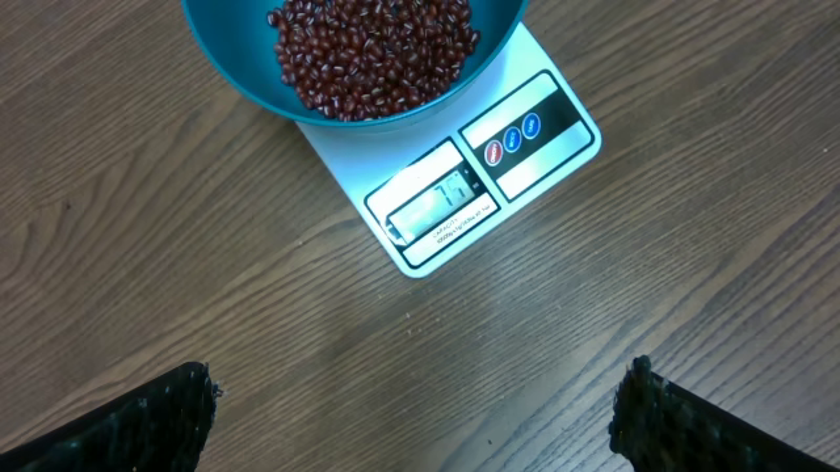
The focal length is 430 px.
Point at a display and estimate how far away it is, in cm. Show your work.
Pixel: (450, 194)
Opposite edges: (398, 230), (466, 183)
Size in the image = √((466 - 398)² + (230 - 183)²) = 83 px
Actual size ≈ 5.2 cm
Distance = focal length × actual size / size in the image = 430 × 5.2 / 83 = 26.9 cm
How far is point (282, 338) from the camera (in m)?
0.287
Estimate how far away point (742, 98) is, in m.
0.276
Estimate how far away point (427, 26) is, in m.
0.242
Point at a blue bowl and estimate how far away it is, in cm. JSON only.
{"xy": [234, 33], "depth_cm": 22.6}
